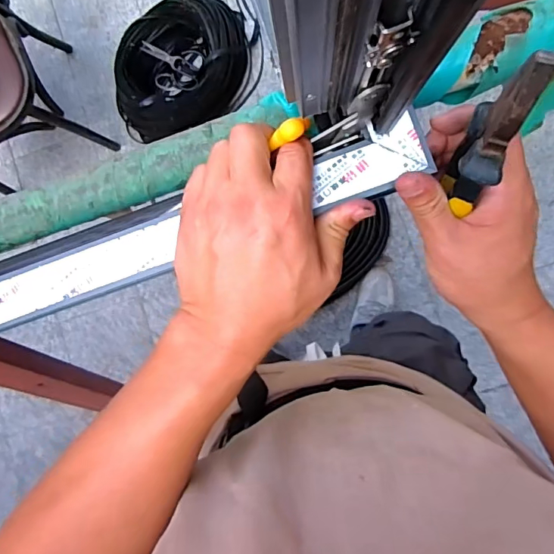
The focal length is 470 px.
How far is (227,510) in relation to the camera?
0.304m

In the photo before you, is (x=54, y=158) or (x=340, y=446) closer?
(x=340, y=446)

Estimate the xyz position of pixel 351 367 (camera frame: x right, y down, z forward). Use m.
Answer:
(0.071, 0.083, 0.465)

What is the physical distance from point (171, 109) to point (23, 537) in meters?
1.309

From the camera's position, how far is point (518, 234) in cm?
31.3

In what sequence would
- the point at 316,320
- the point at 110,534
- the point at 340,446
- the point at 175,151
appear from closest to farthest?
the point at 110,534, the point at 340,446, the point at 175,151, the point at 316,320

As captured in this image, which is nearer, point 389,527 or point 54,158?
point 389,527

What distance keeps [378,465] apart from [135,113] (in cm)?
138.7

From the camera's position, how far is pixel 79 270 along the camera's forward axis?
357 millimetres

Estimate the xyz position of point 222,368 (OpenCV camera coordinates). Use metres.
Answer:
(-0.036, 0.058, 0.317)

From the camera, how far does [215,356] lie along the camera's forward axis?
0.315m

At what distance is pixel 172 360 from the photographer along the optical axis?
1.052 ft

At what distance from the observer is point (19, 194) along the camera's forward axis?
441 millimetres

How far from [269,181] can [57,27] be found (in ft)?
5.494

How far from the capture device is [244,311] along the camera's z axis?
12.34 inches

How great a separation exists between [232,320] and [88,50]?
1613 mm

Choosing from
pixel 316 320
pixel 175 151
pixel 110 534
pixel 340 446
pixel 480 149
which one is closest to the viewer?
pixel 480 149

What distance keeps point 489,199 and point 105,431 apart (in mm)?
297

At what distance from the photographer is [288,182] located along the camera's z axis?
302mm

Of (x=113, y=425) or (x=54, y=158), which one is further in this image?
(x=54, y=158)

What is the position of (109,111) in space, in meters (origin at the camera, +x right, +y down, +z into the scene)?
(-0.584, -0.578, 1.545)

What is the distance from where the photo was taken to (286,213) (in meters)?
0.295

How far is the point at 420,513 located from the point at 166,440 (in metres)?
0.160
